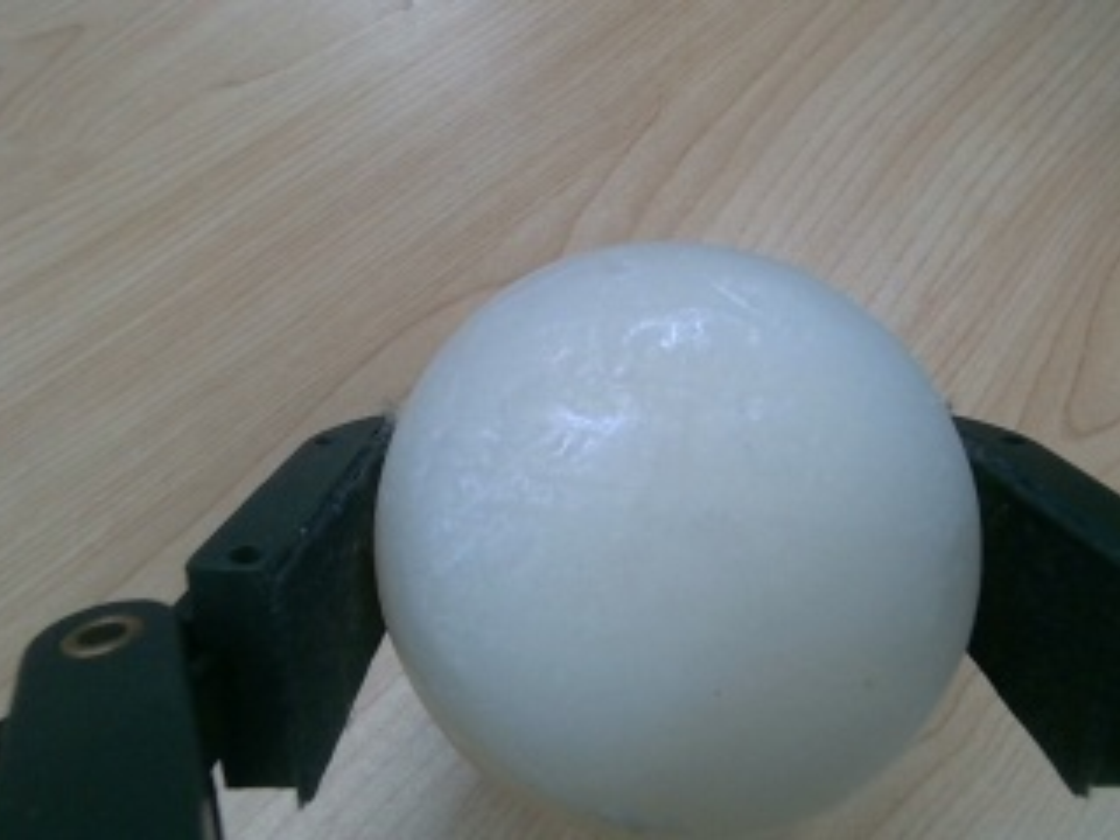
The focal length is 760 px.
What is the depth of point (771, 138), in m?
0.203
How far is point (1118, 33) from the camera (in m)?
0.219
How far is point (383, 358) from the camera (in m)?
0.178
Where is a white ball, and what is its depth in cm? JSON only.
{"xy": [677, 519], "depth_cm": 6.7}
